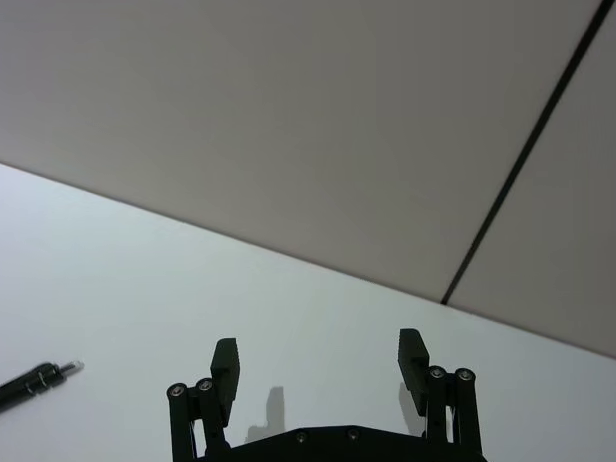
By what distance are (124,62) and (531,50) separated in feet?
0.717

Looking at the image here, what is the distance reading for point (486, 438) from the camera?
0.867 feet

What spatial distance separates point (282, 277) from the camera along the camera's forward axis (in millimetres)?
324

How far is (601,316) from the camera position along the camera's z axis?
254mm

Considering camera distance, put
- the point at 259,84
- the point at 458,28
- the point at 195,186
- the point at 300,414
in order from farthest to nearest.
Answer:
the point at 195,186
the point at 300,414
the point at 259,84
the point at 458,28

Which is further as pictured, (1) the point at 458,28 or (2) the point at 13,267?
(2) the point at 13,267

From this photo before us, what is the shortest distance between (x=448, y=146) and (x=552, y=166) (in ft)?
0.160

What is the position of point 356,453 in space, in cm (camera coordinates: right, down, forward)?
(1.3, 6.2, 10.8)

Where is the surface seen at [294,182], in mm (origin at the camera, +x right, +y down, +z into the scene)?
(-9, -33, 265)

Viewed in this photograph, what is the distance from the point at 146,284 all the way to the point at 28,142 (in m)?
0.175

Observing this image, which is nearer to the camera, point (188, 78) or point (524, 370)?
point (188, 78)

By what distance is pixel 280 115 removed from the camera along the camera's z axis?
0.737ft

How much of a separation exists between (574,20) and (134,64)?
0.733 feet

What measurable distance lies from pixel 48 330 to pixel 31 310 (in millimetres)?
25

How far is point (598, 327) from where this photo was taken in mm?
264

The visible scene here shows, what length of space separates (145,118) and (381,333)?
23.1 centimetres

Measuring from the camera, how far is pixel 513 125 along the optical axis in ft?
0.585

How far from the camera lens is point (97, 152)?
0.325m

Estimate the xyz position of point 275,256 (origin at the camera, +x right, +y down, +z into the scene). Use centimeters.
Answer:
(-2.7, 2.2, 33.3)

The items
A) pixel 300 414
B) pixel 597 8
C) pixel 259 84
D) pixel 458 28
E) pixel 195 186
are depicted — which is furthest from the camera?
pixel 195 186

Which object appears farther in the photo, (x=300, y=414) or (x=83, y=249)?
(x=83, y=249)

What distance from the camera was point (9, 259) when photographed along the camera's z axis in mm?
333

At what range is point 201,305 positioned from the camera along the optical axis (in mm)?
312
